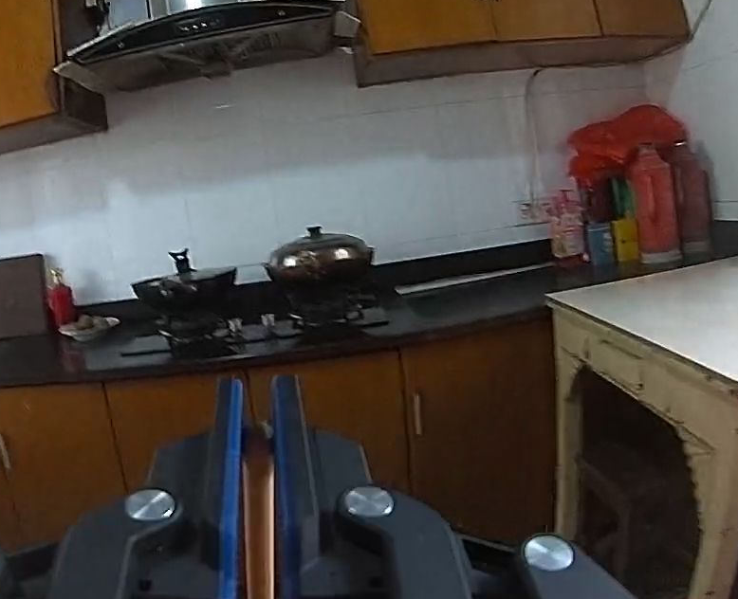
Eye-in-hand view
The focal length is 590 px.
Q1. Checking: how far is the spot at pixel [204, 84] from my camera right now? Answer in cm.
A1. 183.1 centimeters

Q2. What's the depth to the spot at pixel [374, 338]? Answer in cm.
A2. 142.0 centimeters

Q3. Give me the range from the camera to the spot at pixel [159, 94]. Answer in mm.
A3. 1821 millimeters

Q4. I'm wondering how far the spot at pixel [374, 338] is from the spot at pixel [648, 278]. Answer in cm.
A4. 72.9 centimeters

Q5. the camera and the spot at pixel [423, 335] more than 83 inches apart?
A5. no

